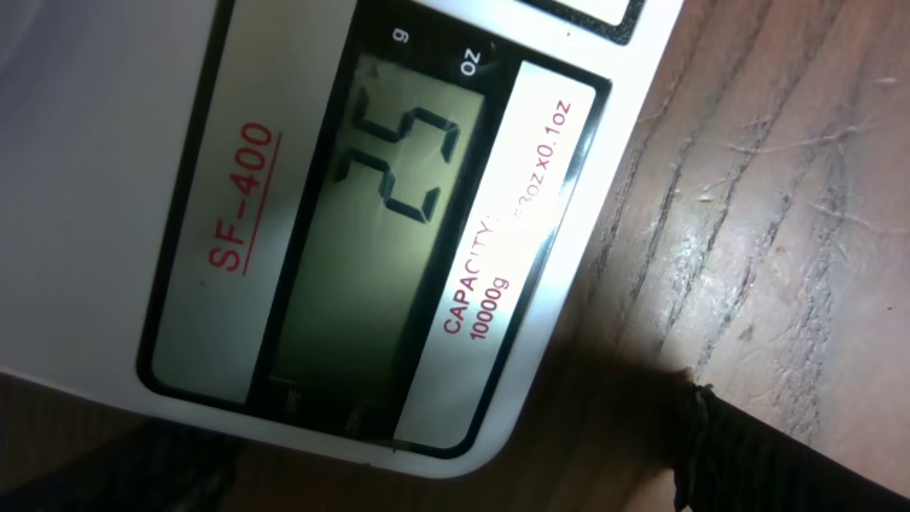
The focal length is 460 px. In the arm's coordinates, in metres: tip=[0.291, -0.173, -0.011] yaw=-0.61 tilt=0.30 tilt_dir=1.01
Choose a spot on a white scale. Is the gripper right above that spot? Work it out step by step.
White scale: at (86, 214)
Where the gripper would land: (452, 420)
Gap right in the picture ≈ -0.055 m
Gap up in the picture ≈ 0.043 m
Picture right, in the arm's axes = (cos(yaw), sin(yaw)) = (cos(-0.61), sin(-0.61)) = (0.820, -0.573)
Picture up, in the arm's axes = (-sin(yaw), cos(yaw)) = (0.573, 0.820)
Move = gap right × picture right + gap up × picture up = -0.055 × (0.820, -0.573) + 0.043 × (0.573, 0.820) = (-0.020, 0.067) m
Goal = tip + move = (0.291, -0.173) + (-0.020, 0.067) = (0.271, -0.106) m
Length of the move = √((-0.020)² + 0.067²) = 0.070 m
Lined up (within 0.02 m)? 0.070 ≥ 0.02, so no
